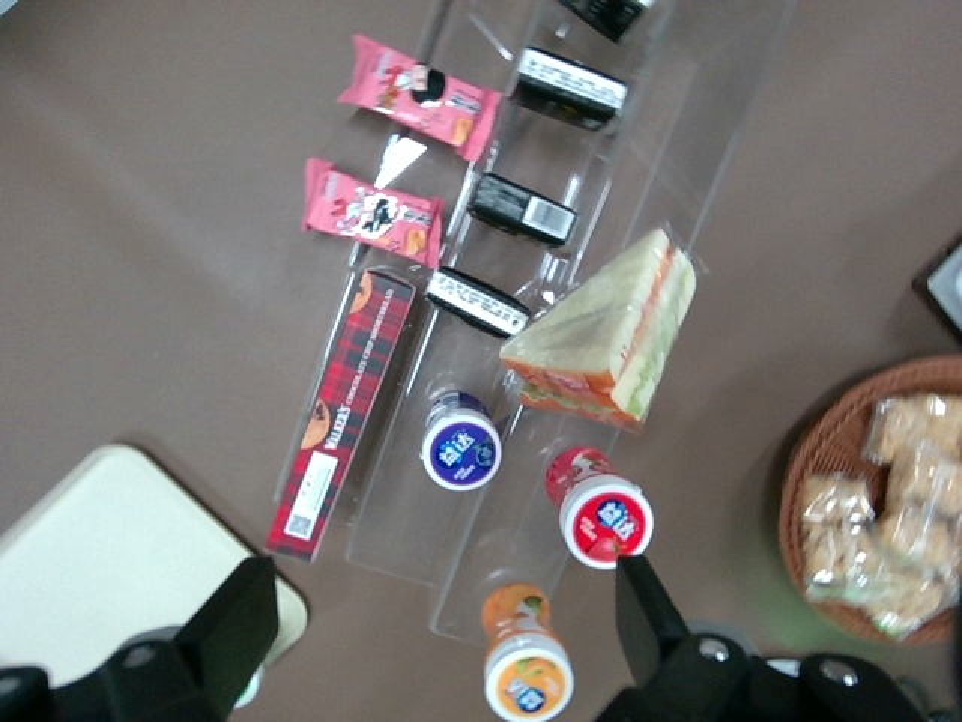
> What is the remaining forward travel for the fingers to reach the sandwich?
6.4 inches.
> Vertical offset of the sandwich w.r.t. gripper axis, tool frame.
Up 1.3 inches.
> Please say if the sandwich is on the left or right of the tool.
Right.
